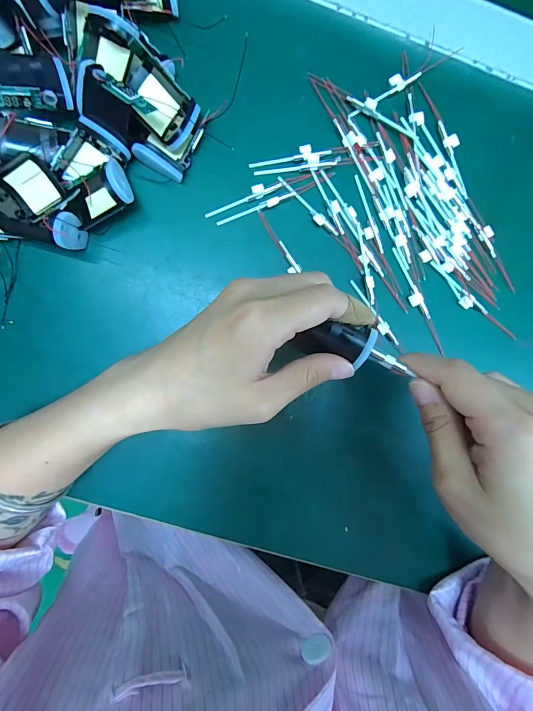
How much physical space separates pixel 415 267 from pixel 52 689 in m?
0.355

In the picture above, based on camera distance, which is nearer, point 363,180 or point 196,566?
point 363,180

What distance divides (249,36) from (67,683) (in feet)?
1.437

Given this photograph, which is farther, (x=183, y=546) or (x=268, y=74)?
(x=183, y=546)

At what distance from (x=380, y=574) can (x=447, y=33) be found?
0.414 meters

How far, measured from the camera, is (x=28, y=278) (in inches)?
10.24

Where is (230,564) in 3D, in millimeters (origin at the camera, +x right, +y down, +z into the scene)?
(-31, 179, 315)

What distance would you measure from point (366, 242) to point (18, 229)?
235 millimetres

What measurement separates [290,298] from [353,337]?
0.153ft

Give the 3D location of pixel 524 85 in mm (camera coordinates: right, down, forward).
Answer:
(198, -207, 281)

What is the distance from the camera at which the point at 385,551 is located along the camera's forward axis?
29.4 centimetres

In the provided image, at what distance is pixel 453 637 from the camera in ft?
0.824

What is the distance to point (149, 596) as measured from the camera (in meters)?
0.294

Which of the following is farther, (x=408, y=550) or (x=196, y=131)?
(x=408, y=550)

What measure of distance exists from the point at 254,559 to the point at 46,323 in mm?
248

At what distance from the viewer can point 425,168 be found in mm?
275

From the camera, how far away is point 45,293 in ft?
0.860

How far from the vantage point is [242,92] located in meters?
0.267

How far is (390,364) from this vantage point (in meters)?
0.201

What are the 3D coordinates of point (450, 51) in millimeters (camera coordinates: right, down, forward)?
(135, -223, 269)

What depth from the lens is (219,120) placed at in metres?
0.264
